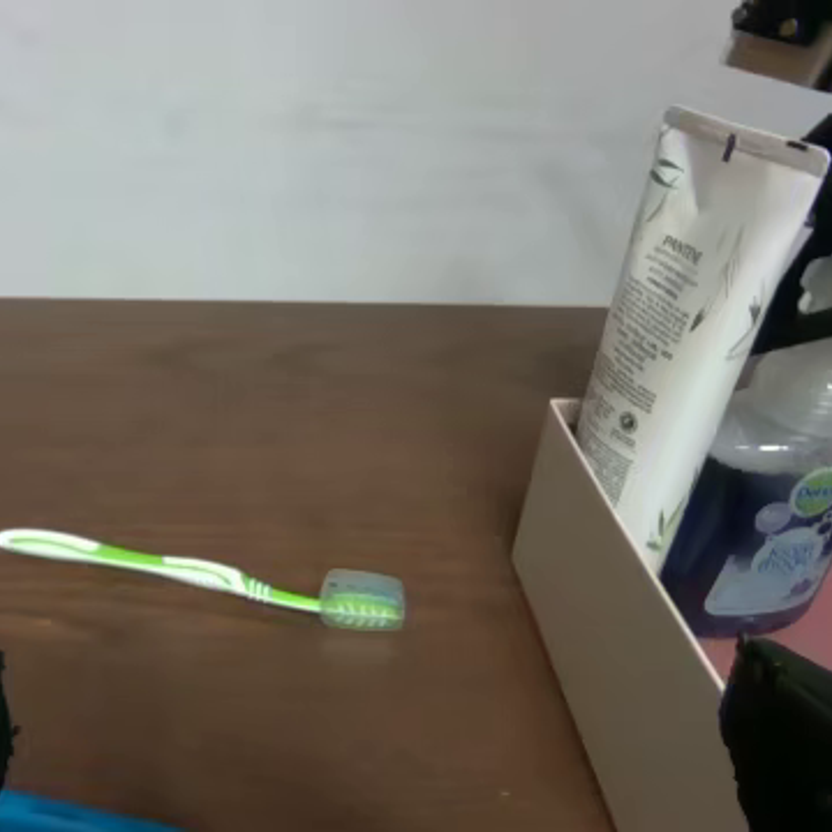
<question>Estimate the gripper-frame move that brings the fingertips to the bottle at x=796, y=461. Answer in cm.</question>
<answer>Measured from the fingertips in the tool frame, the bottle at x=796, y=461 lies 16.9 cm right, 6.7 cm down and 17.7 cm forward.</answer>
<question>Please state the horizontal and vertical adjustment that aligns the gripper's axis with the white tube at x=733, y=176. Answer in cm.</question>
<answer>Move the gripper 12.1 cm right and 3.7 cm up.</answer>
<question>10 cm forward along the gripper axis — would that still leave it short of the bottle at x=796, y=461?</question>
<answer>yes</answer>
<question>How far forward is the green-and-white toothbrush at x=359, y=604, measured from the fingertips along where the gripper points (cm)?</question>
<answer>The green-and-white toothbrush at x=359, y=604: 18.1 cm.</answer>
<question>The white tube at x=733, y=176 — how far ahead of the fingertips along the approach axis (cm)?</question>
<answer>About 17.5 cm along the axis.</answer>
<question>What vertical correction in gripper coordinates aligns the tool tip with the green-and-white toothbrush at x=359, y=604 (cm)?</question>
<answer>You'd move 13.9 cm down.</answer>
